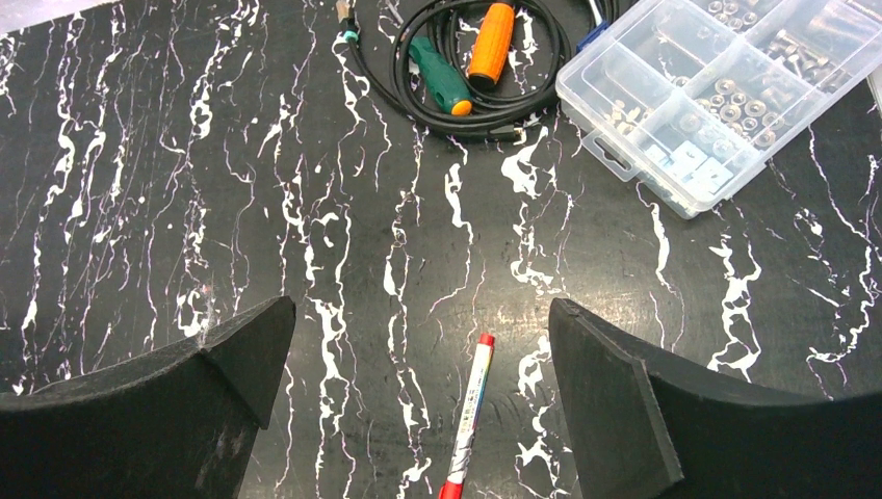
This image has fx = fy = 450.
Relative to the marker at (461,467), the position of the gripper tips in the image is higher.
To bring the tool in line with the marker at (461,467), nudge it right.
